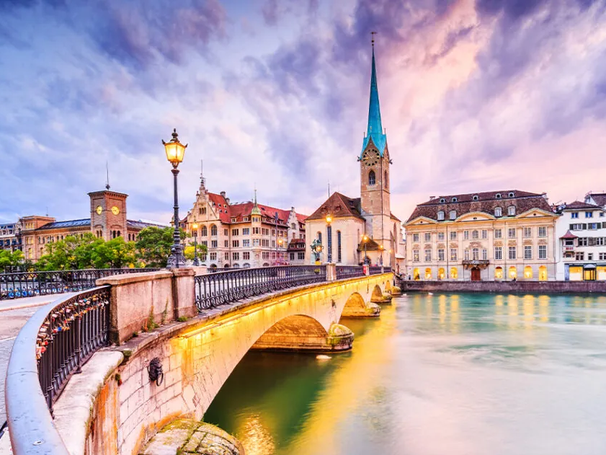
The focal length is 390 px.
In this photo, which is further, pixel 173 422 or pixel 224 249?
pixel 224 249

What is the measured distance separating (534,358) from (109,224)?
7080 cm

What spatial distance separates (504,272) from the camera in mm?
59164

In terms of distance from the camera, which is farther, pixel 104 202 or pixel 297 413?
pixel 104 202

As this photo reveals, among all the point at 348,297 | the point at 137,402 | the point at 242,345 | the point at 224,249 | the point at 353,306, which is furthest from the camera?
the point at 224,249

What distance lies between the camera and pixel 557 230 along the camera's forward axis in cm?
5636

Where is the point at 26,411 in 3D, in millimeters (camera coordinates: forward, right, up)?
(1727, -1219, -810)

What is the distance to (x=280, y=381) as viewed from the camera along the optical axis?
16841 mm

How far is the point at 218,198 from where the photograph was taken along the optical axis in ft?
238

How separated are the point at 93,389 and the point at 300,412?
36.3 ft

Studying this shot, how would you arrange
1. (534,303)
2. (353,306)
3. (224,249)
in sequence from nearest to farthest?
(353,306), (534,303), (224,249)

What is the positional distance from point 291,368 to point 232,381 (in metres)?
3.03

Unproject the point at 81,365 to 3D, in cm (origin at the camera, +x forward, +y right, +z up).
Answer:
(475, -268, -167)

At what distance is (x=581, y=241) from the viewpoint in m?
55.2

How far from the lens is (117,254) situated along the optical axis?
39.9m

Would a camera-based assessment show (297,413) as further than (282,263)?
No

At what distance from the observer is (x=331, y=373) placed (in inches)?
698

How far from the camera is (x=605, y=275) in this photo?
54.7 meters

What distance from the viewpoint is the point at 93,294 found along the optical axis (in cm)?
512

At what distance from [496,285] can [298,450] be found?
50.5 m

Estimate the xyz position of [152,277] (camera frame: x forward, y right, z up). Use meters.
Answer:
(6.50, -2.50, -0.84)

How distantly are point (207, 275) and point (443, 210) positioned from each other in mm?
60582

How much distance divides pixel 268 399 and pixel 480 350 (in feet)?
44.0
